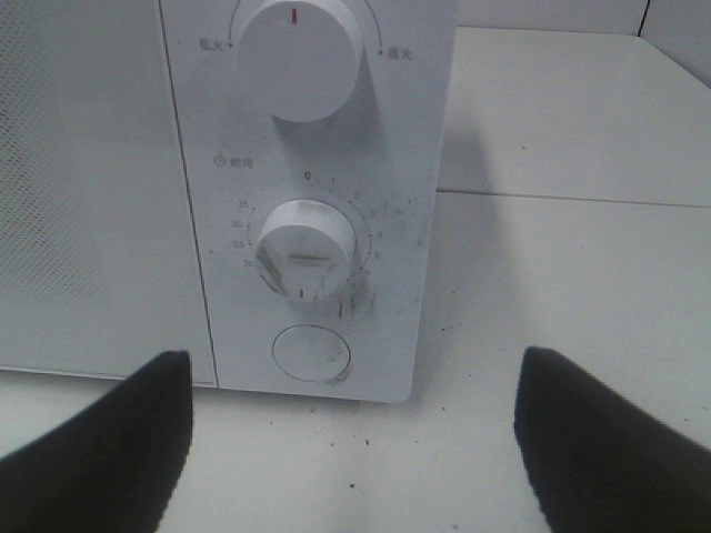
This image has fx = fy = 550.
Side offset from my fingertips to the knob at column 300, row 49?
1.5 cm left.
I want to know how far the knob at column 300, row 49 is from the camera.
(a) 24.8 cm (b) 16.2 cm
(b) 16.2 cm
